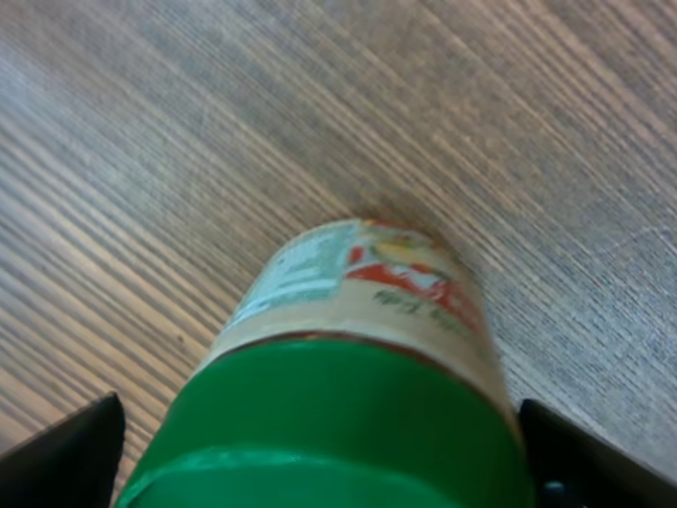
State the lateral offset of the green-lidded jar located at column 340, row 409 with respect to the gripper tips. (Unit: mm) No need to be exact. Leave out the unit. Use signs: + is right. 3
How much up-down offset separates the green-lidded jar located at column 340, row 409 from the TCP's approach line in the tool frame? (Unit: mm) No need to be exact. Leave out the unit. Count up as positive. 28
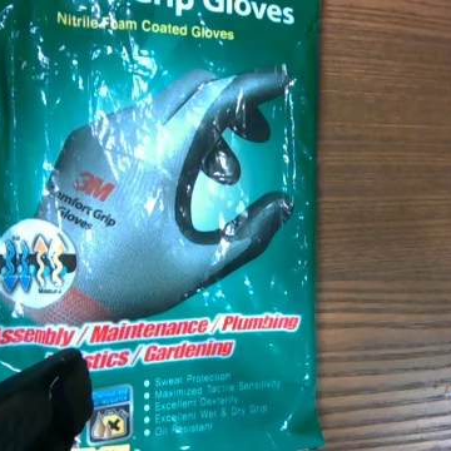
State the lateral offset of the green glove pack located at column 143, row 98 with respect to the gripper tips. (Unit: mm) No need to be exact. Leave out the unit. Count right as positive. -53
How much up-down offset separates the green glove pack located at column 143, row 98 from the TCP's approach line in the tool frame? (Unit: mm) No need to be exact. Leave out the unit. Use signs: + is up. 48
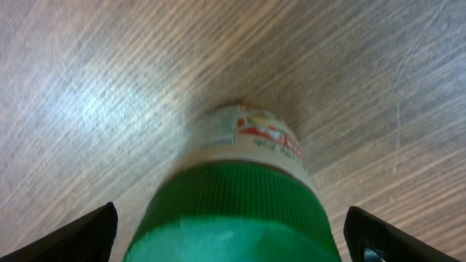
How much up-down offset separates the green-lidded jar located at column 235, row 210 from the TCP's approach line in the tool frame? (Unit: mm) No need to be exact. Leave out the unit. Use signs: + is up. 27
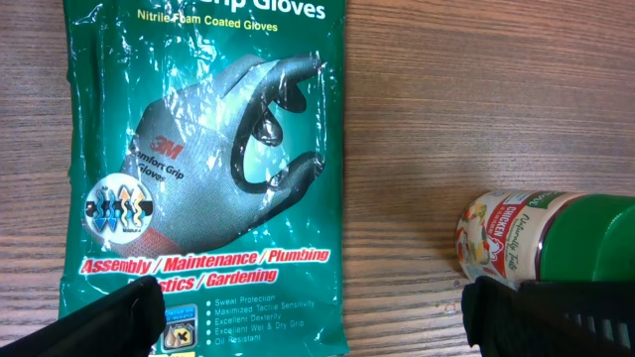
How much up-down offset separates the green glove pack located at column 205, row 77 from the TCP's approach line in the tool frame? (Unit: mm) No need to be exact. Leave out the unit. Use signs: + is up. 48
